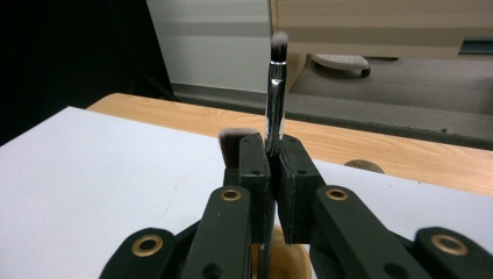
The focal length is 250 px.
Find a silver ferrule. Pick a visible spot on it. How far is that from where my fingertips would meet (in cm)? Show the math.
Where the fingertips would meet: at (265, 154), depth: about 11.2 cm
Silver ferrule: at (274, 107), depth: about 8.9 cm
Forward = object depth - fingertip depth = 8.9 - 11.2 = -2.3 cm
Right of the fingertips: about 0.1 cm
Down from the fingertips: about -1.8 cm
Distance = sqrt(forward^2 + right^2 + down^2) = sqrt((-2.3)^2 + 0.1^2 + (-1.8)^2) = 2.9 cm
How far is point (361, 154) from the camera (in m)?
0.327
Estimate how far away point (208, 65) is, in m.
1.530
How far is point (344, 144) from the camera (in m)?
0.343
